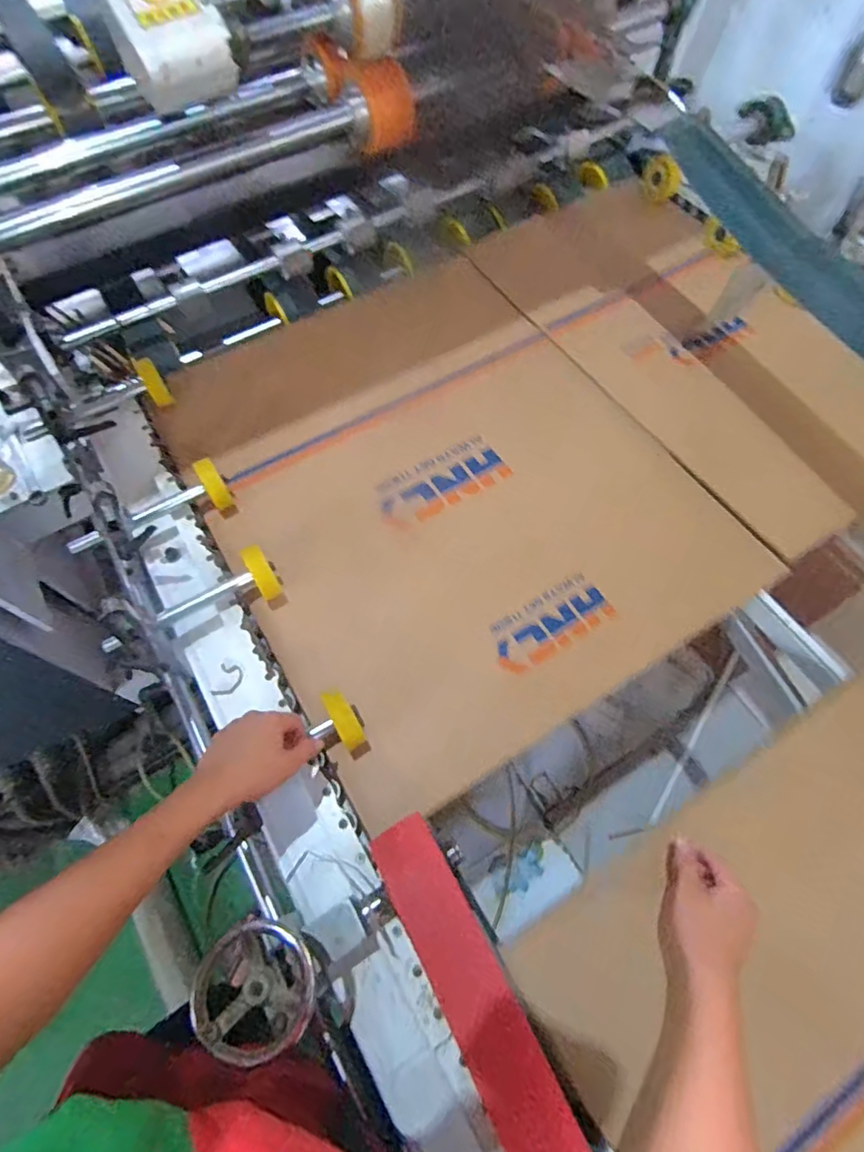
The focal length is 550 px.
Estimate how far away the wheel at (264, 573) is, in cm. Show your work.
Opposite edges: (247, 547), (276, 599)
Actual size: about 8.2 cm
Apparent size = sqrt((276 - 247)^2 + (599 - 547)^2) = 60 px
Distance = focal length * actual size / apparent size = 550 * 8.2 / 60 = 75.2 cm
